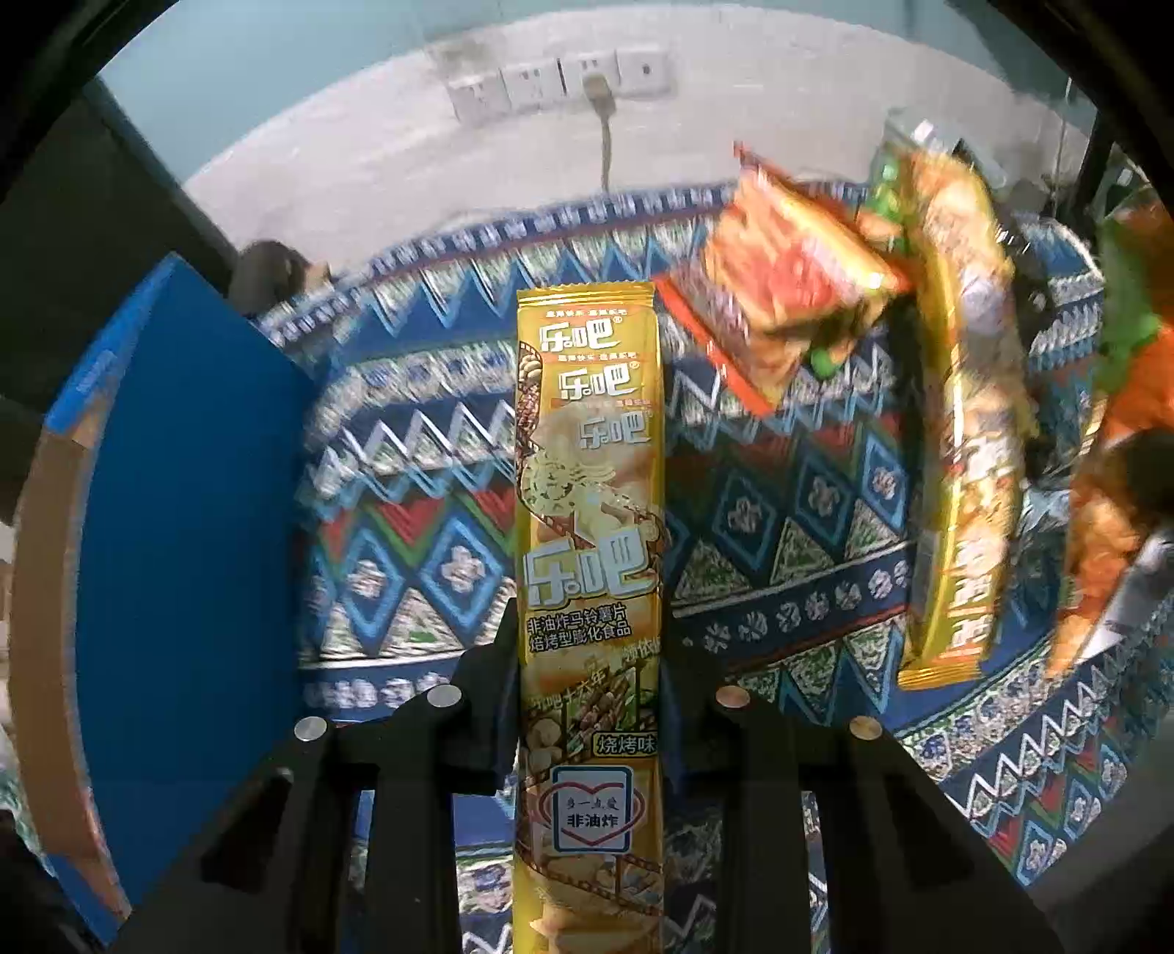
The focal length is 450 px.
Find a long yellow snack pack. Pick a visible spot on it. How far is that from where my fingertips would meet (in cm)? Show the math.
Where the fingertips would meet: pixel (583, 611), depth: about 13.1 cm
Long yellow snack pack: pixel (588, 879), depth: about 7.5 cm
Ahead = object depth - fingertip depth = 7.5 - 13.1 = -5.6 cm
Right of the fingertips: about 0.1 cm
Down from the fingertips: about 5.4 cm
Straight-line distance = sqrt(ahead^2 + right^2 + down^2) = sqrt((-5.6)^2 + 0.1^2 + 5.4^2) = 7.8 cm
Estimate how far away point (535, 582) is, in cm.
9.7
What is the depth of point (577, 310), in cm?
11.3
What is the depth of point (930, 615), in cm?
12.0
